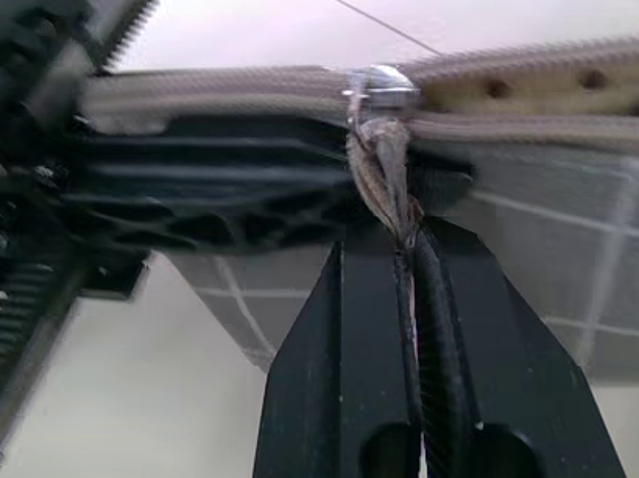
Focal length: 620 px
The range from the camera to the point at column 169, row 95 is 3.8 inches.
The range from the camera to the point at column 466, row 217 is 4.0 inches.
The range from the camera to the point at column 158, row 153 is 4.1 inches.
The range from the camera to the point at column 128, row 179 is 4.1 inches.
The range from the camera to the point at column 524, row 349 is 2.6 inches.
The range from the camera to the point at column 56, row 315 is 4.6 inches.
